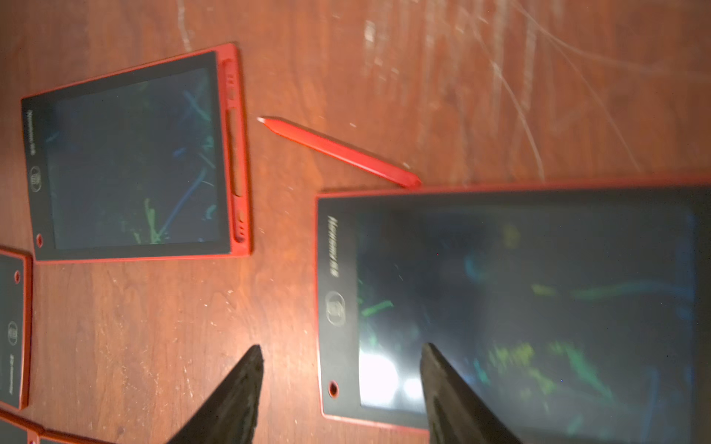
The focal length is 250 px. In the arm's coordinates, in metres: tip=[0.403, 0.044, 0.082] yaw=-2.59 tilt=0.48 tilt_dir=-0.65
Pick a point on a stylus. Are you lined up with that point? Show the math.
Stylus: at (373, 165)
Where the gripper would land: (366, 301)
Gap right in the picture ≈ 0.005 m
Gap up in the picture ≈ 0.082 m
Picture right, in the arm's axes = (cos(yaw), sin(yaw)) = (cos(-2.59), sin(-2.59)) = (-0.852, -0.524)
Picture up, in the arm's axes = (-sin(yaw), cos(yaw)) = (0.524, -0.852)
Move = gap right × picture right + gap up × picture up = 0.005 × (-0.852, -0.524) + 0.082 × (0.524, -0.852) = (0.039, -0.072) m
Goal = tip + move = (0.403, 0.044) + (0.039, -0.072) = (0.442, -0.028) m
Distance to move = √(0.039² + (-0.072)²) = 0.082 m
Lined up (within 0.02 m)? 0.082 ≥ 0.02, so no
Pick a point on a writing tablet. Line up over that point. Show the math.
Writing tablet: at (137, 158)
Where the gripper would land: (366, 301)
Gap right in the picture ≈ -0.181 m
Gap up in the picture ≈ 0.094 m
Picture right, in the arm's axes = (cos(yaw), sin(yaw)) = (cos(-2.59), sin(-2.59)) = (-0.852, -0.524)
Picture up, in the arm's axes = (-sin(yaw), cos(yaw)) = (0.524, -0.852)
Move = gap right × picture right + gap up × picture up = -0.181 × (-0.852, -0.524) + 0.094 × (0.524, -0.852) = (0.203, 0.015) m
Goal = tip + move = (0.403, 0.044) + (0.203, 0.015) = (0.606, 0.059) m
Distance to move = √(0.203² + 0.015²) = 0.204 m
Lined up already (within 0.02 m)? 0.204 ≥ 0.02, so no
